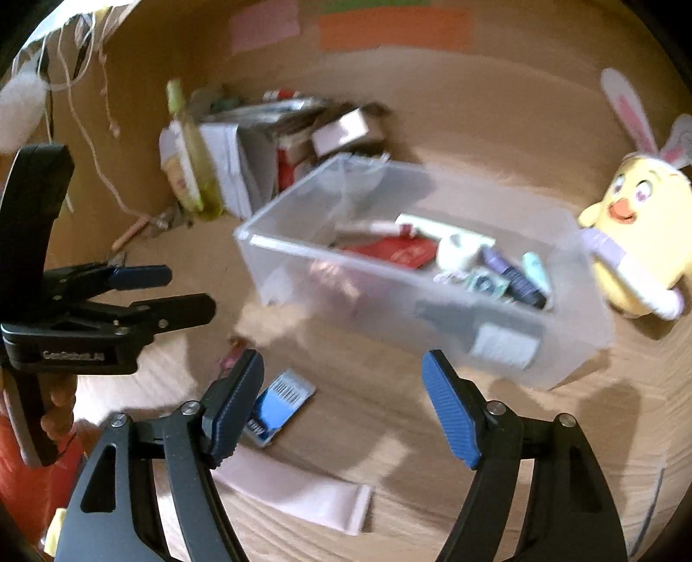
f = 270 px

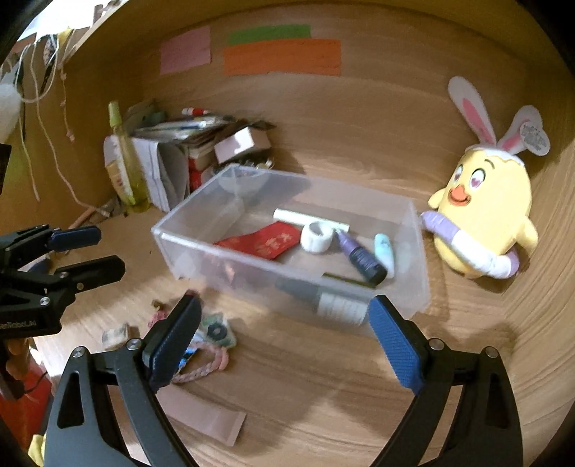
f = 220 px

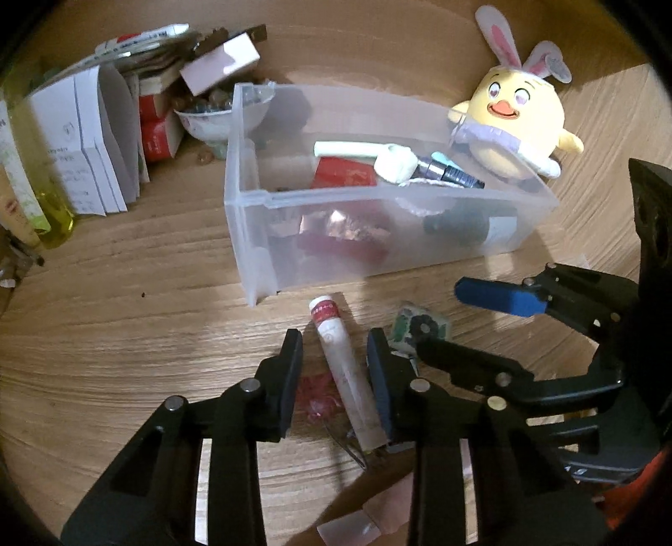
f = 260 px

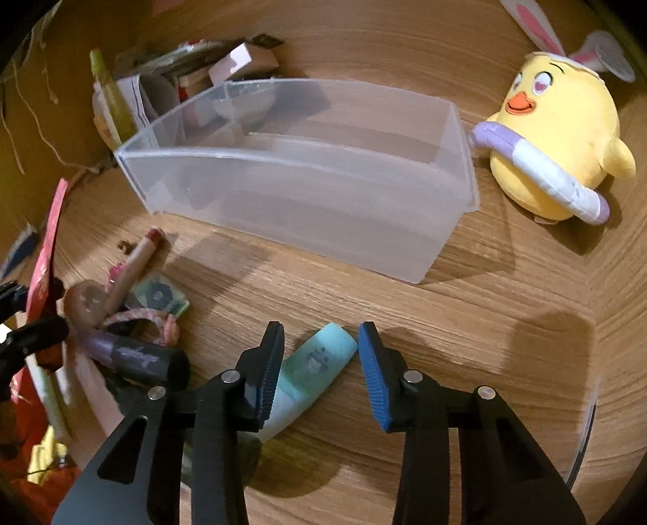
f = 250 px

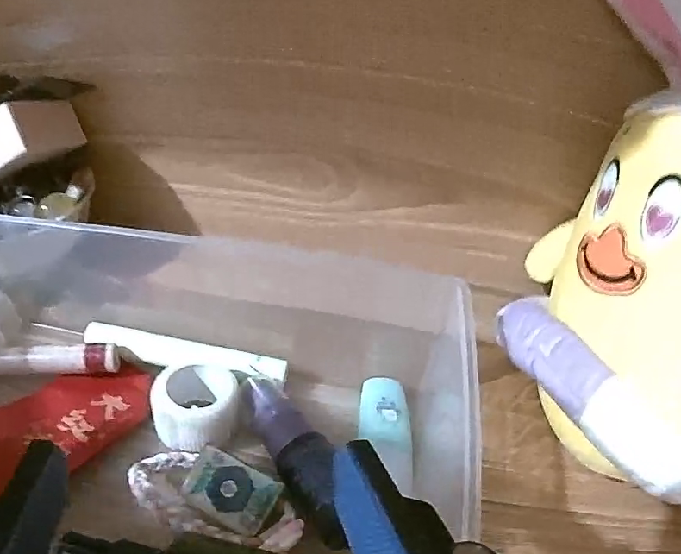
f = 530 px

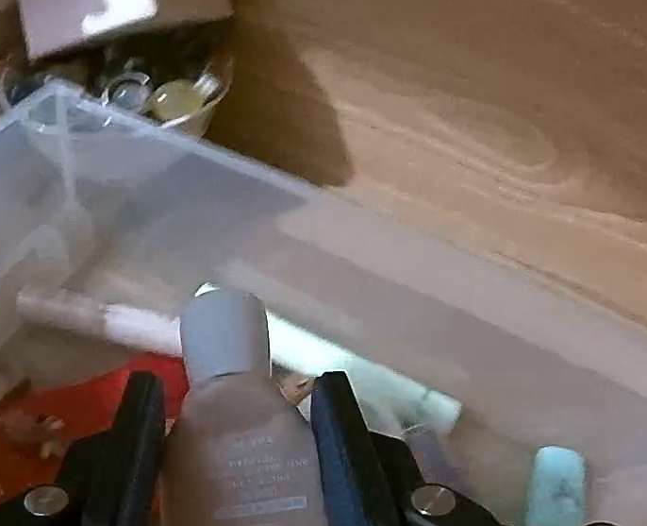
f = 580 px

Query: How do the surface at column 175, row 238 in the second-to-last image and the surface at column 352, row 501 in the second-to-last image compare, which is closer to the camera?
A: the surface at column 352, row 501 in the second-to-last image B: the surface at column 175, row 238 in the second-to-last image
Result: A
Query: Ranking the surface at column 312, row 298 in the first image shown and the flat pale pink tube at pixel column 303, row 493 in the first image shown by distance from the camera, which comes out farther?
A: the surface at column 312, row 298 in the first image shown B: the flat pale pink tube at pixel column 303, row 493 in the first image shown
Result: A
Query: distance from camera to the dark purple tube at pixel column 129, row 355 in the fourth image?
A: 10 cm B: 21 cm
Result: A
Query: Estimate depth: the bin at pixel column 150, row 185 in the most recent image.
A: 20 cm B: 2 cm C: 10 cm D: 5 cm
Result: A
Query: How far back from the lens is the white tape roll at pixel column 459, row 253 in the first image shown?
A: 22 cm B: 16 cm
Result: A
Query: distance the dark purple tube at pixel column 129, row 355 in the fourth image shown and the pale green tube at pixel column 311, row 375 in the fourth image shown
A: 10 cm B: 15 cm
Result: A
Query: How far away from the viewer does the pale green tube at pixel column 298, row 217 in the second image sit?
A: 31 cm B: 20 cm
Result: A
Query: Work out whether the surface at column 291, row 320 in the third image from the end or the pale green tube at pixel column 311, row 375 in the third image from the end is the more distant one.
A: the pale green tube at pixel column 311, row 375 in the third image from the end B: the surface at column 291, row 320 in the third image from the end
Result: B
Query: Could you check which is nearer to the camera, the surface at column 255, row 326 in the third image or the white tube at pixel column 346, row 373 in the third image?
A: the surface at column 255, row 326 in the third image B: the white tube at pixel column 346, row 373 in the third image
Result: B
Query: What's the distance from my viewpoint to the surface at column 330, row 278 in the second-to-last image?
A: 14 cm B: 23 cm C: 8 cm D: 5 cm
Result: B
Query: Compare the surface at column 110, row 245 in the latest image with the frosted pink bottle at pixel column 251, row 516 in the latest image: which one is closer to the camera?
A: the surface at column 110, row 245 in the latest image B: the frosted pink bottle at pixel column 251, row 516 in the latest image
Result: B
